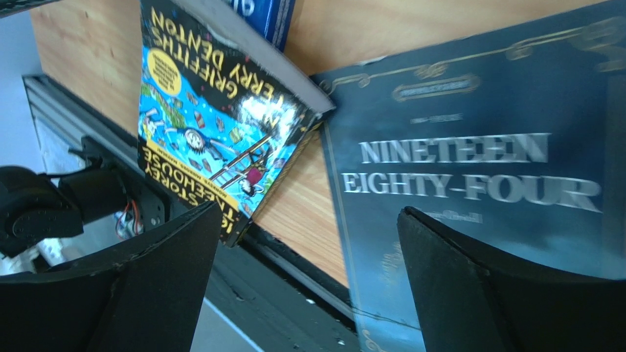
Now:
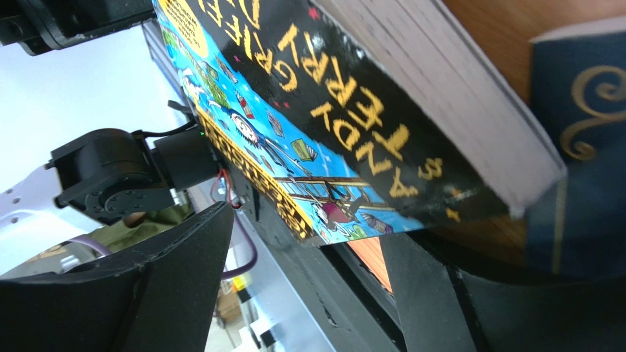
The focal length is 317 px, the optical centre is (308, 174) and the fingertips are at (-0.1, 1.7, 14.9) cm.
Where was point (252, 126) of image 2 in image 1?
[201, 134]
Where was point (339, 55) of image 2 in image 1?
[257, 72]
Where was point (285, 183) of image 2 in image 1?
[219, 177]
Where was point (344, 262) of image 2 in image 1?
[253, 247]
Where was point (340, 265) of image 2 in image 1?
[251, 250]
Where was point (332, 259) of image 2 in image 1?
[246, 247]
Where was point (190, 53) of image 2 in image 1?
[162, 95]
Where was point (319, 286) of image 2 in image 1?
[228, 274]
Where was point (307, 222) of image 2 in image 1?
[234, 207]
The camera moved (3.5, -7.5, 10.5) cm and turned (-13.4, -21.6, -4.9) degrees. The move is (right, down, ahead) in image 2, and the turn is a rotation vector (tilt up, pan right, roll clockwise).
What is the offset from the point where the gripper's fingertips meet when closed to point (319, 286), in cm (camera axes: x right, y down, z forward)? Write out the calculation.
Same point in image 1: (228, 274)
Lens distortion: small
Corrected for the turn = (228, 274) rotated by (13.4, 21.6, 4.9) degrees = (346, 193)
Parallax in y = 193 − 286 = -93 px
Pixels from centre = 193 − 174 = 19 px
Depth = (focal length × move down − pixels from centre × move ahead) / parallax = (317 × (-7.5) − 19 × 10.5) / (-93) = (-2377.5 − 199.5) / (-93) = -2577 / (-93) = 27.7 cm
Right of the camera = (x − centre x) × depth / focal length = (319 − 308) × 27.7 / 317 = 1.0 cm
Down from the camera = (y − centre y) × depth / focal length = (286 − 174) × 27.7 / 317 = 9.8 cm
Offset = (right, down, depth) − fingertips = (1.0, 9.8, 27.7) − (-0.1, 1.7, 14.9) = (1.1, 8.1, 12.8) cm
Between the fingers? no
